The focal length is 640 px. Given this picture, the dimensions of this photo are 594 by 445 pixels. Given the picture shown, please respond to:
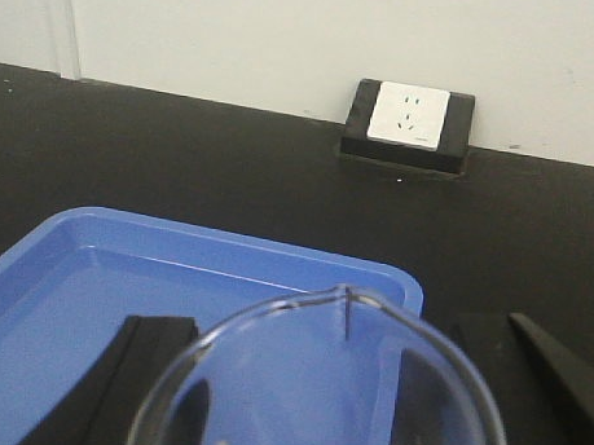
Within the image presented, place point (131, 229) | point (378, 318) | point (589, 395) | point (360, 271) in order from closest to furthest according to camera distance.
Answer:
point (589, 395) → point (378, 318) → point (360, 271) → point (131, 229)

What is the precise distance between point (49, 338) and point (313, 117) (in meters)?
0.480

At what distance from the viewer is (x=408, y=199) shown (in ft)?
2.234

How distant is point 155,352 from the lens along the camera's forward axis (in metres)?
0.103

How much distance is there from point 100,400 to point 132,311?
43.6cm

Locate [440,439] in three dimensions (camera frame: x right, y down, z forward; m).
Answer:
(0.022, 0.033, 0.098)

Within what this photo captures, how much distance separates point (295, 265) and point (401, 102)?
323 mm

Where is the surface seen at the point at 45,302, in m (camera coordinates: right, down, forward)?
(-0.198, 0.062, 0.522)

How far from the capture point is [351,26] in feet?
2.572

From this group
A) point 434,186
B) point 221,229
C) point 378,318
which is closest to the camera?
point 378,318

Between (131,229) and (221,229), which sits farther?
(221,229)

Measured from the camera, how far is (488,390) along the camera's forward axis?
0.093 meters

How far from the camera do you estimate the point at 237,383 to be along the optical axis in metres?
0.110

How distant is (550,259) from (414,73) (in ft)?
1.000

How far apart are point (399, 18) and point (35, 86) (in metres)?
0.521

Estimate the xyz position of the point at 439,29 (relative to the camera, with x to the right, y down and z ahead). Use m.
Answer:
(0.170, -0.231, 0.750)

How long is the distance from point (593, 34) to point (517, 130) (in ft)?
0.454

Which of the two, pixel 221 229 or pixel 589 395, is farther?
pixel 221 229

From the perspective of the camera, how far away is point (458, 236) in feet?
2.049

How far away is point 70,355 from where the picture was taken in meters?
0.474

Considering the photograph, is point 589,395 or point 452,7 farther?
point 452,7

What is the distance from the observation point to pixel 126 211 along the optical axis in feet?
2.098

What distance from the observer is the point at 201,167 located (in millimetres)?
727
